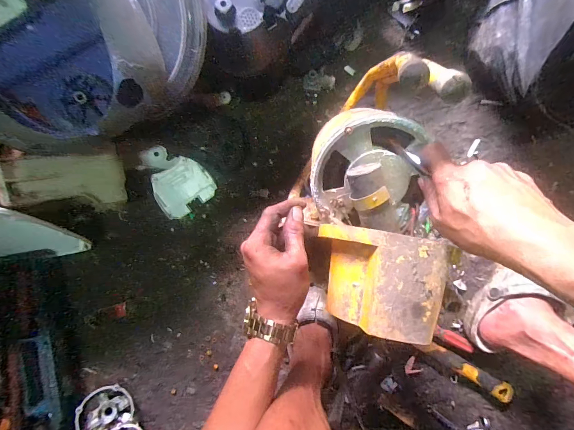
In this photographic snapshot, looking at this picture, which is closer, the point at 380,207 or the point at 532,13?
the point at 380,207

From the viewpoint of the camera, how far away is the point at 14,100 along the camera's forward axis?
0.360 m

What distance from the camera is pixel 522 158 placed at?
0.598m

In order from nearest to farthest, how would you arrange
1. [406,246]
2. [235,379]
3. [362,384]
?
[406,246] → [235,379] → [362,384]

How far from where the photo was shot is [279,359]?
0.313m

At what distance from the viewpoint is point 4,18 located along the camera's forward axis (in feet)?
1.061

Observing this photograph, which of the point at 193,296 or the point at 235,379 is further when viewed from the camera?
the point at 193,296

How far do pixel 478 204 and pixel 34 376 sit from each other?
28.47 inches

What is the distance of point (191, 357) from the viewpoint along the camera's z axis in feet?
1.962

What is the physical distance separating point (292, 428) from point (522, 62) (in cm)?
57.5

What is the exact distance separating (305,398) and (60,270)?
19.40 inches

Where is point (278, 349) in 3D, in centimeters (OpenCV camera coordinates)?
(-0.8, 14.1, 31.4)

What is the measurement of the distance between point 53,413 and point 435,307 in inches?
27.19

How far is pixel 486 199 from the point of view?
9.98 inches

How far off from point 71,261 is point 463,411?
2.625 feet

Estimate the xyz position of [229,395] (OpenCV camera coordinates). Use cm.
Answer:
(-5.9, 18.8, 31.1)

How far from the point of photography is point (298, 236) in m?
0.320

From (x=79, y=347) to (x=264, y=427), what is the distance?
48.0cm

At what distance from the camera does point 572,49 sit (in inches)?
13.44

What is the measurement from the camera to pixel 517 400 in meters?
0.592

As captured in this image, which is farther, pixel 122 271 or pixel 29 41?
pixel 122 271

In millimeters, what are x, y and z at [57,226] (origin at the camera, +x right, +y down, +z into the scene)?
(-378, 19, 495)

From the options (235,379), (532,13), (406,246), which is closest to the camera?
(406,246)
